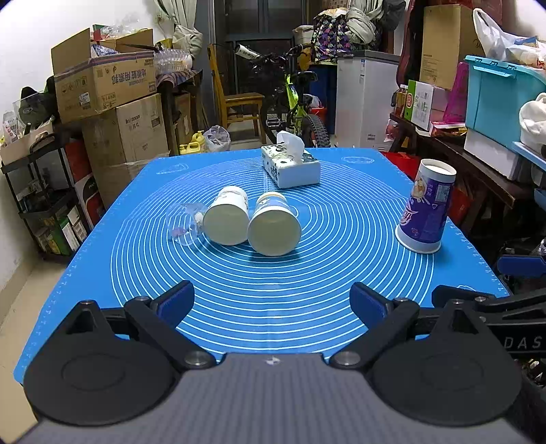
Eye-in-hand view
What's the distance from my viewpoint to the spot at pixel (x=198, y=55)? 1.646 m
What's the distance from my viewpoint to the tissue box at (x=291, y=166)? 0.474 m
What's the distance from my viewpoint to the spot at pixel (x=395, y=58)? 1.145 m
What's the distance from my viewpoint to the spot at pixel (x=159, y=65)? 1.042 m
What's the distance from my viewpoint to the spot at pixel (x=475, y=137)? 0.643 m
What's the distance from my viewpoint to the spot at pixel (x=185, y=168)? 0.604 m
